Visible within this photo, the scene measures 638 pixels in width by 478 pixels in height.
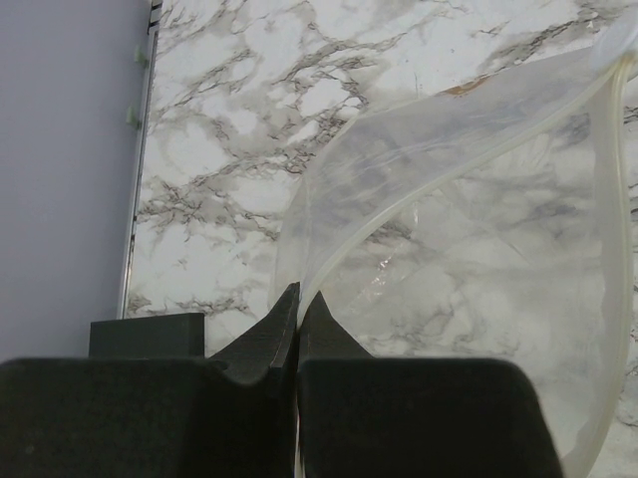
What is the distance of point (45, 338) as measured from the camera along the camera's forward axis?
1.497ft

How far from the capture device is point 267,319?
0.106m

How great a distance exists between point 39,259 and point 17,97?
0.620ft

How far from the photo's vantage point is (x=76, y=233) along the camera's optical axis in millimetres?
498

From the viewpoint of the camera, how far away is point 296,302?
121 millimetres

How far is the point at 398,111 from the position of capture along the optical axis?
38.6 cm

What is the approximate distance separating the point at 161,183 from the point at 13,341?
242mm

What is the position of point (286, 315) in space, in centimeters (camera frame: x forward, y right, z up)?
(10.8, -1.0, -2.0)

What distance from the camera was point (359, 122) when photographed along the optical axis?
40.0cm

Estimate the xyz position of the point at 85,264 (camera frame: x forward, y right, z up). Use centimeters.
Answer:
(50.6, -31.0, -2.7)

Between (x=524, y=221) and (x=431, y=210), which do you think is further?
(x=431, y=210)

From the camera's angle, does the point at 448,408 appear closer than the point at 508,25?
Yes

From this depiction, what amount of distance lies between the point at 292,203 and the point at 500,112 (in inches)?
8.57

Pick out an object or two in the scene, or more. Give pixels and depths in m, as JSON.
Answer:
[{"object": "zip-top bag", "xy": [469, 229], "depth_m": 0.340}]

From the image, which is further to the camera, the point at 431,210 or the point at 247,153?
the point at 247,153

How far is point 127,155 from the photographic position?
0.572m

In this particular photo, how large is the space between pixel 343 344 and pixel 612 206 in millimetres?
313

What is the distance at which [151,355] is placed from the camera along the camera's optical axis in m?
0.428
